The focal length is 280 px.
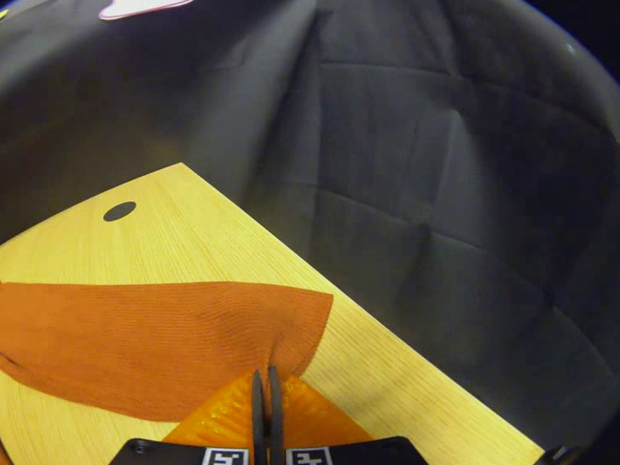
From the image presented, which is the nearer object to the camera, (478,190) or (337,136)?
(478,190)

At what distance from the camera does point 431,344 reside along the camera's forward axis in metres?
0.577

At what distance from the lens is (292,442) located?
6.5cm

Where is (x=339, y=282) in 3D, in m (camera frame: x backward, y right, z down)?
(-0.718, 0.082, 0.151)

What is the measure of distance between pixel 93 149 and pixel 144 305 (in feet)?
1.231

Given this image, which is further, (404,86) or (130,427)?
(404,86)

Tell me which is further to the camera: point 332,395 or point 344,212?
point 344,212

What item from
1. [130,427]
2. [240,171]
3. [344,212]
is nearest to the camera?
[130,427]

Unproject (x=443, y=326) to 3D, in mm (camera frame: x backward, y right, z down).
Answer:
(-545, 320, 233)

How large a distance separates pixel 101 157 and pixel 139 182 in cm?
9.4

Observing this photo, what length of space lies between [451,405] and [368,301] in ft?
1.900

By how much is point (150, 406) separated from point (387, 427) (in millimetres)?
136

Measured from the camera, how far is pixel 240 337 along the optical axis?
15.8 cm

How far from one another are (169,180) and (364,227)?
0.426 metres

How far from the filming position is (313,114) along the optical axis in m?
0.571

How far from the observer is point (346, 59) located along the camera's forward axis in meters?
0.458

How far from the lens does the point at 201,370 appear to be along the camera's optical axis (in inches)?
5.32

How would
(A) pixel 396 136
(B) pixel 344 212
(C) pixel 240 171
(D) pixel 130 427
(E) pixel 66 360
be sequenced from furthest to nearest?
(B) pixel 344 212
(C) pixel 240 171
(A) pixel 396 136
(E) pixel 66 360
(D) pixel 130 427

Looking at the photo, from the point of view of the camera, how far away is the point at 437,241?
1.687 ft

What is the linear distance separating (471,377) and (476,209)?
0.480 meters

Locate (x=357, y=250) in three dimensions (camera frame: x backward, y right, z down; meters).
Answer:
(-0.652, 0.116, 0.047)

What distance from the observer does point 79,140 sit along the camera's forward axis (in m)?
0.313

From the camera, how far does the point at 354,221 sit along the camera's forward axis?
632 millimetres
